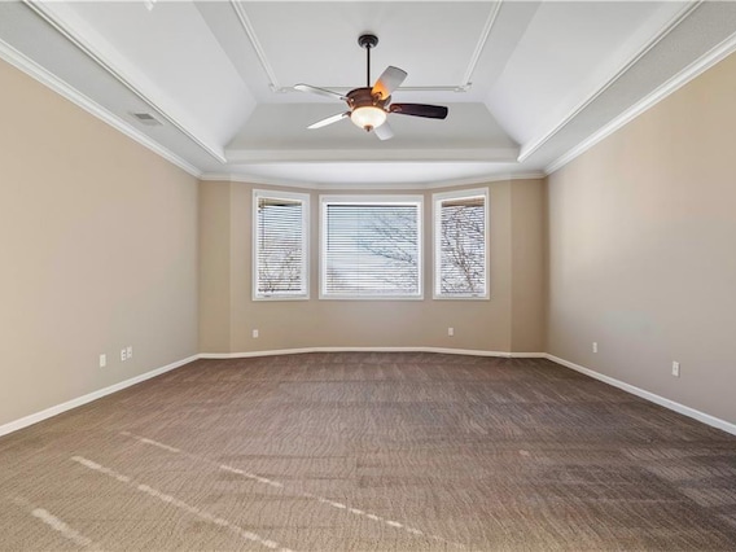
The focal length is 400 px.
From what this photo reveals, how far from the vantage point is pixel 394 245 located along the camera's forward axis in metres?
6.70

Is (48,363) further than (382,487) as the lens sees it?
Yes

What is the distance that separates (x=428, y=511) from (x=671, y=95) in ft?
12.8

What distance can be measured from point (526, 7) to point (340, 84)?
6.66 feet

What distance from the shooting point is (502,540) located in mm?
1727

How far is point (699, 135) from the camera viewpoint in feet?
10.5

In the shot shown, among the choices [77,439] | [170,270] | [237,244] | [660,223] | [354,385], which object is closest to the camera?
[77,439]

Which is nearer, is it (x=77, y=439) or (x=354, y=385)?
(x=77, y=439)

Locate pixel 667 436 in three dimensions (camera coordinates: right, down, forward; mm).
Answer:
(2168, 1156, 2869)

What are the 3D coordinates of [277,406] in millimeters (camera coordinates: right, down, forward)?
(-823, 1191, 3654)

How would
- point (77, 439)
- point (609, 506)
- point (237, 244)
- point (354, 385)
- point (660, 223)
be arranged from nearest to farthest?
1. point (609, 506)
2. point (77, 439)
3. point (660, 223)
4. point (354, 385)
5. point (237, 244)

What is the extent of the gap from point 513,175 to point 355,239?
2665 millimetres

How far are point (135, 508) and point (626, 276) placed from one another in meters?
4.51

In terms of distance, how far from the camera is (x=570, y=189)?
522 centimetres

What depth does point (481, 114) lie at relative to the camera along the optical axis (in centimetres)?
508

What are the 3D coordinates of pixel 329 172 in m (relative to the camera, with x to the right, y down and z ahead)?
(-0.57, -1.54, 5.96)

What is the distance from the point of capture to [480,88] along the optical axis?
4.66 m

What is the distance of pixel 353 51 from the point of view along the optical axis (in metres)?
3.91

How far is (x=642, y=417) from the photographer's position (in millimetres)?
3263

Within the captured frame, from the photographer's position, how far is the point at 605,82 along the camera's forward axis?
3436mm

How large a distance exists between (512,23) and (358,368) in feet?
13.4

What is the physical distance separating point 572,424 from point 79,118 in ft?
16.4
